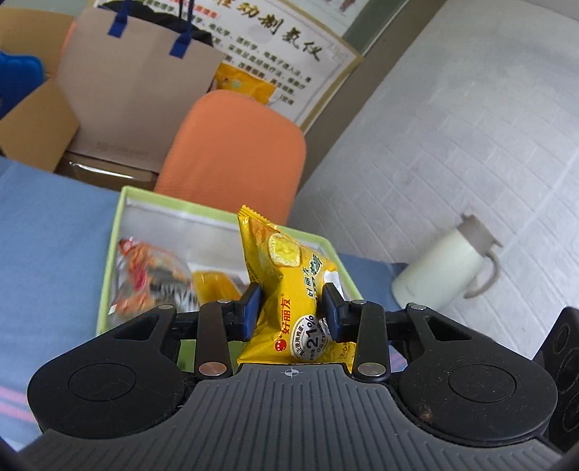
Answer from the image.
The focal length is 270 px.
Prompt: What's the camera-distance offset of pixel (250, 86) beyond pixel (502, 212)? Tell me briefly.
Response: Behind pixel (502, 212), at a greater camera distance, sits pixel (250, 86), by 30.9cm.

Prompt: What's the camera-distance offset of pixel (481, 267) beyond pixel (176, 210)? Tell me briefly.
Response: Behind pixel (176, 210), at a greater camera distance, sits pixel (481, 267), by 27.5cm.

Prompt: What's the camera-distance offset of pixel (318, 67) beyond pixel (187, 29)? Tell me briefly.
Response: Behind pixel (187, 29), at a greater camera distance, sits pixel (318, 67), by 38.8cm.

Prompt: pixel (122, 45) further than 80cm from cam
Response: no

